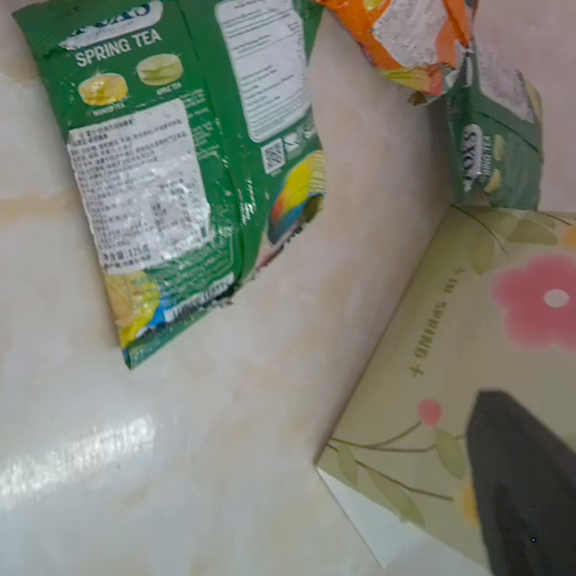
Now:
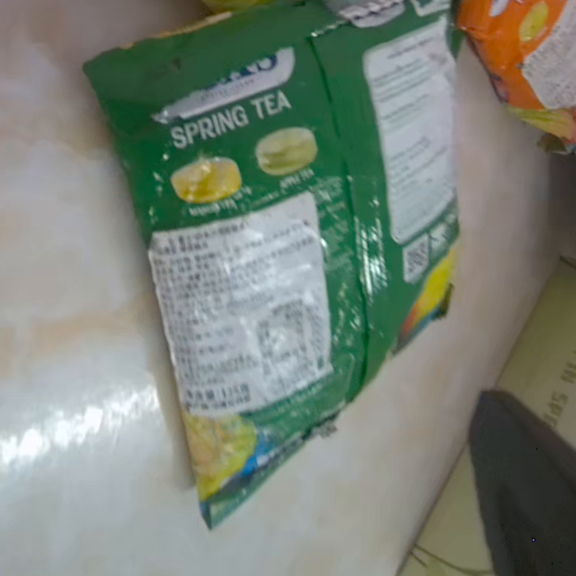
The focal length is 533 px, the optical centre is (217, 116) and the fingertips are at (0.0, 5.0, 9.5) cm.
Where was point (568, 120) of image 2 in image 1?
[424, 77]
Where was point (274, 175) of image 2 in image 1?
[152, 86]
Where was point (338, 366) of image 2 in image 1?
[218, 236]
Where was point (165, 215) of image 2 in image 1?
[76, 117]
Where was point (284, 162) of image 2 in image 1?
[159, 77]
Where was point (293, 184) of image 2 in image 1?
[166, 93]
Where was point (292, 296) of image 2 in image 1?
[174, 176]
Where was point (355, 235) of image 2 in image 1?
[219, 133]
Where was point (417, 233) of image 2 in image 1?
[271, 136]
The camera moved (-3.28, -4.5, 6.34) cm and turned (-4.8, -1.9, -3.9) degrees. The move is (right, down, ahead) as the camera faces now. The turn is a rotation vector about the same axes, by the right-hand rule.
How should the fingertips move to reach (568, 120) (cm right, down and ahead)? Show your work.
Match in image 1: (424, 77)
Lens distortion: small
With the camera's turn undone = (424, 77) rotated by (4.8, 1.9, 3.9) degrees = (450, 46)
Shift in x = 450 - 568 = -118 px
Pixels from centre = 450 - 217 = 233 px
Depth = (focal length * move right - pixels from centre * move ahead) / shift = (533 * (-3.28) - 233 * 6.34) / (-118) = (-1748.24 - 1477.22) / (-118) = -3225.46 / (-118) = 27.3 cm
Right of the camera = (x - centre x) * depth / focal length = (568 - 217) * 27.3 / 533 = 18.0 cm
Down from the camera = (y - centre y) * depth / focal length = (120 - 116) * 27.3 / 533 = 0.2 cm
From the fingertips = (right, down, depth) - fingertips = (18.0, 0.2, 27.3) - (0.0, 5.0, 9.5) = (18.0, -4.8, 17.8) cm
If I closed now, would that point be between the fingertips? no
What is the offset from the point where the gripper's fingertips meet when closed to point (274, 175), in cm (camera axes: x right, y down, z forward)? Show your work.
Match in image 1: (152, 86)
Lens distortion: small
With the camera's turn undone = (152, 86) rotated by (4.8, 1.9, 3.9) degrees = (173, 37)
Shift in y = 37 - 175 = -138 px
Pixels from centre = 37 - 116 = -79 px
Depth = (focal length * move down - pixels from centre * move ahead) / shift = (533 * (-4.5) - (-79) * 6.34) / (-138) = (-2398.5 - (-500.86)) / (-138) = -1897.64 / (-138) = 13.8 cm
Right of the camera = (x - centre x) * depth / focal length = (274 - 217) * 13.8 / 533 = 1.5 cm
Down from the camera = (y - centre y) * depth / focal length = (175 - 116) * 13.8 / 533 = 1.5 cm
From the fingertips = (right, down, depth) - fingertips = (1.5, 1.5, 13.8) - (0.0, 5.0, 9.5) = (1.5, -3.5, 4.3) cm
If I closed now, would that point be between the fingertips? no
